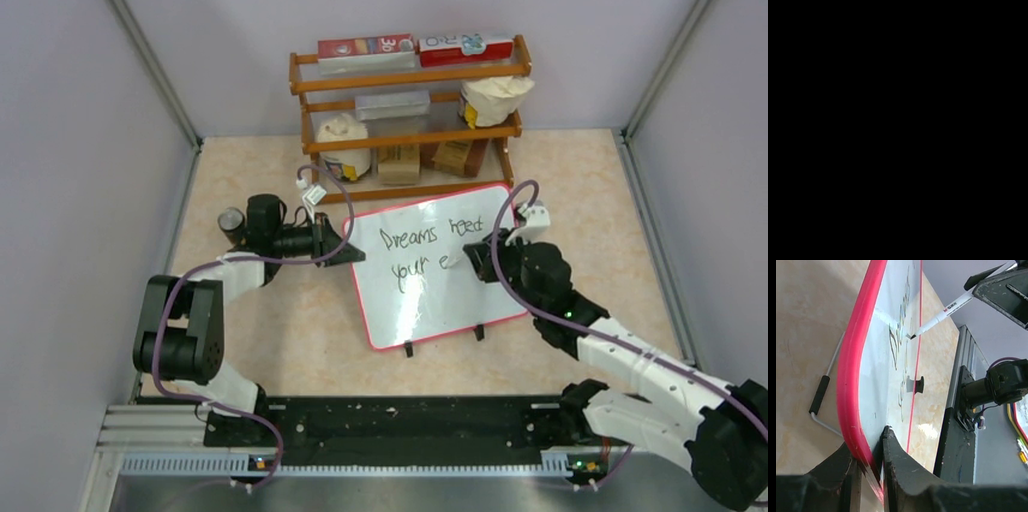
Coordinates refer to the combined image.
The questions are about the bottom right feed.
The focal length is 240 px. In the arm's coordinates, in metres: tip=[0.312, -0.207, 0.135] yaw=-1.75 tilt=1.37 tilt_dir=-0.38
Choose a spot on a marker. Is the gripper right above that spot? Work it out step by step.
Marker: pixel (942, 314)
Spot straight below the gripper: (789, 461)
Offset right in the image ~ 0.093 m
Offset up in the image ~ 0.154 m
Image right, in the arm's axes = (cos(yaw), sin(yaw)) = (cos(-1.75), sin(-1.75)) = (-0.178, -0.984)
Image up, in the arm's axes = (-sin(yaw), cos(yaw)) = (0.984, -0.178)
Move = offset right * image right + offset up * image up = 0.093 * (-0.178, -0.984) + 0.154 * (0.984, -0.178) = (0.135, -0.119) m
New position = tip + move = (0.312, -0.207) + (0.135, -0.119) = (0.447, -0.326) m
Length of the move = sqrt(0.135**2 + (-0.119)**2) = 0.180 m
Lined up (within 0.02 m)? 0.180 >= 0.02, so no
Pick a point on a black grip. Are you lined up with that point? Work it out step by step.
Black grip: pixel (819, 396)
Spot straight below the gripper: (789, 461)
Offset right in the image ~ 0.024 m
Offset up in the image ~ 0.077 m
Image right, in the arm's axes = (cos(yaw), sin(yaw)) = (cos(-1.75), sin(-1.75)) = (-0.178, -0.984)
Image up, in the arm's axes = (-sin(yaw), cos(yaw)) = (0.984, -0.178)
Move = offset right * image right + offset up * image up = 0.024 * (-0.178, -0.984) + 0.077 * (0.984, -0.178) = (0.071, -0.037) m
New position = tip + move = (0.312, -0.207) + (0.071, -0.037) = (0.383, -0.244) m
Length of the move = sqrt(0.071**2 + (-0.037)**2) = 0.080 m
Lined up (within 0.02 m)? 0.080 >= 0.02, so no
